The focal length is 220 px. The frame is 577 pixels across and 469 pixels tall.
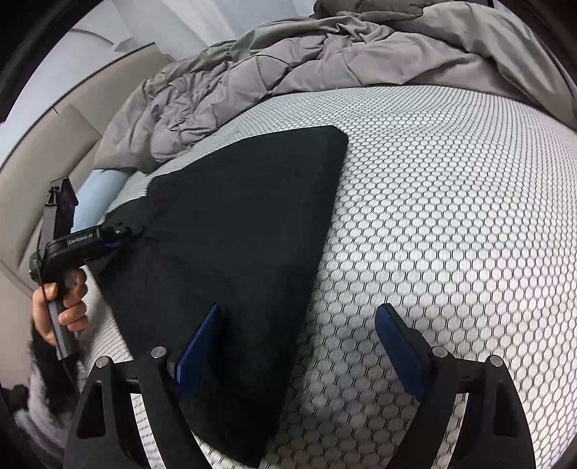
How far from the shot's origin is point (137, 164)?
61.1 cm

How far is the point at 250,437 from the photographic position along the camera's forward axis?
81mm

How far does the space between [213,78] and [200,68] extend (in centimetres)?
9.3

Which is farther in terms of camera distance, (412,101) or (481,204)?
(412,101)

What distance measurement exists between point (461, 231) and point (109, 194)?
98.7 centimetres

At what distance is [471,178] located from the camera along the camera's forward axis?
137 mm

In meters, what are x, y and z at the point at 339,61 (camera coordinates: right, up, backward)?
(0.084, 0.359, -0.316)

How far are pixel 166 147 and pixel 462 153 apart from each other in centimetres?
62.0

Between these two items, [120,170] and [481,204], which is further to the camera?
[120,170]

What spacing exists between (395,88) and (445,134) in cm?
18.6

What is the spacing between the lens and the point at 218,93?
43.7 centimetres

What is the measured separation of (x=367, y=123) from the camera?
0.783 ft

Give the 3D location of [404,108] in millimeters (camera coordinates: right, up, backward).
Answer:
(148, 190, -237)

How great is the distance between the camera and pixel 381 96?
28.2cm

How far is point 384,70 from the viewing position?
0.280 metres

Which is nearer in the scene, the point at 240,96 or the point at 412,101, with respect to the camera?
the point at 412,101

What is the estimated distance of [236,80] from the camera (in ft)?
1.367
